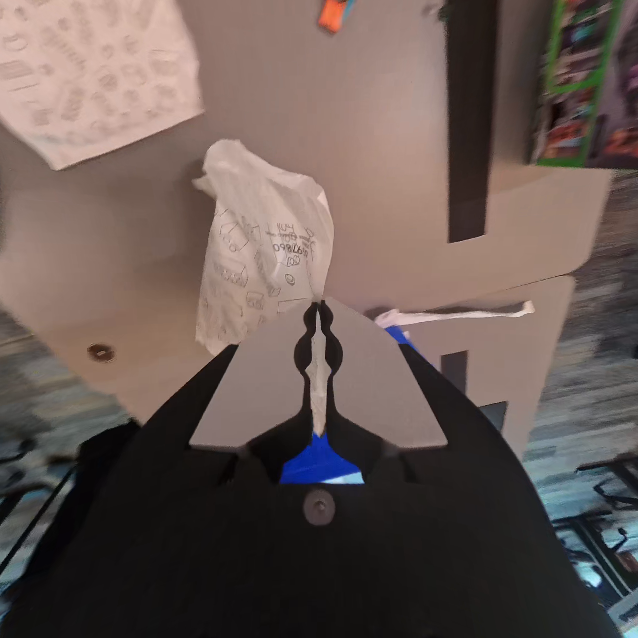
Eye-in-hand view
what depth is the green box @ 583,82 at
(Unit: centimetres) 21.8 centimetres
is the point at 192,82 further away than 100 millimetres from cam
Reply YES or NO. YES
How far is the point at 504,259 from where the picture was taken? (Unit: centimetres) 35.7 centimetres
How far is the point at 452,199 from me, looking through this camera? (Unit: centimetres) 31.0 centimetres
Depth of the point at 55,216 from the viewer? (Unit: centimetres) 29.2 centimetres
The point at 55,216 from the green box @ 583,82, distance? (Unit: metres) 0.514 metres
